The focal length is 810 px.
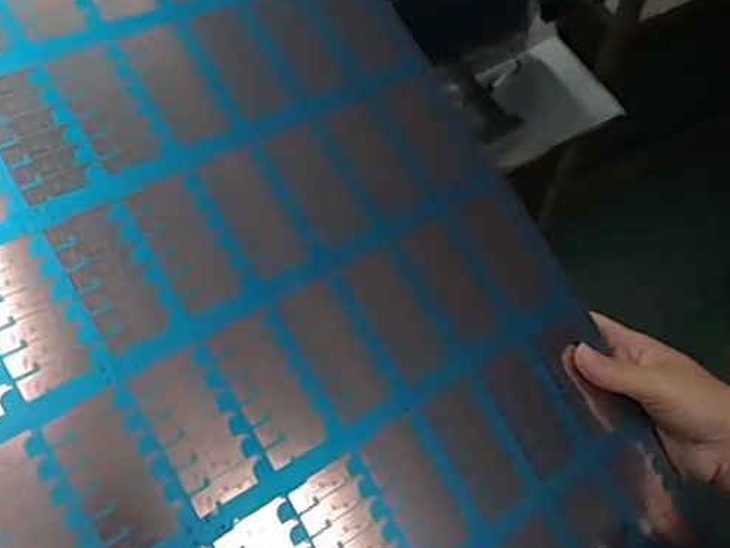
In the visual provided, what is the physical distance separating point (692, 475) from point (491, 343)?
0.149m

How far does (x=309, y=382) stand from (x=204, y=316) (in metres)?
0.065

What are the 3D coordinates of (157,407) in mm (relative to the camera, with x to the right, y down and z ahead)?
(-102, 66, 405)

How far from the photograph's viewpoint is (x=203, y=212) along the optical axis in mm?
444

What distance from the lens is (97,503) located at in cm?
38.6

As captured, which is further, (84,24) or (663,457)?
(84,24)

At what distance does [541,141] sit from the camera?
1248 millimetres

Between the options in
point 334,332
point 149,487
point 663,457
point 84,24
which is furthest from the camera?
point 84,24

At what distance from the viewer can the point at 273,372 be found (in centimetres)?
43.0

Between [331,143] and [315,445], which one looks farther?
[331,143]

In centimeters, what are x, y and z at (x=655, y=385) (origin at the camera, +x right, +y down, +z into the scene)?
(17.3, 6.6, 48.0)

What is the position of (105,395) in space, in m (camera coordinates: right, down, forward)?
(-0.126, 0.059, 0.398)

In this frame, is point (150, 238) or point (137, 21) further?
point (137, 21)

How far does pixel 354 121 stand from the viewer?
49.6 cm

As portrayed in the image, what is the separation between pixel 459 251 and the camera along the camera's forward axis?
49.6 cm

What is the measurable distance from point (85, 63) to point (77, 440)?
4.544 ft

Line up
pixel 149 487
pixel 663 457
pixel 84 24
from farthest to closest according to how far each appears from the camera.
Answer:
pixel 84 24 → pixel 663 457 → pixel 149 487

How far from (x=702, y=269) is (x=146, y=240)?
1.287 meters

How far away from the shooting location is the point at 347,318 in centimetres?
45.6

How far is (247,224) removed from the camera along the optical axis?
45.1 centimetres

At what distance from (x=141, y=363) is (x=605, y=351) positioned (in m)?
0.276

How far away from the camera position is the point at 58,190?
5.087ft

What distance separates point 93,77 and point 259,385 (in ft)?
4.476
